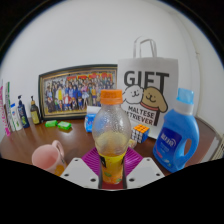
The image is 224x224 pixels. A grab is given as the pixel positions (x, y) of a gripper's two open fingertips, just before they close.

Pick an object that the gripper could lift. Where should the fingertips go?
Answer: [[65, 131], [73, 124]]

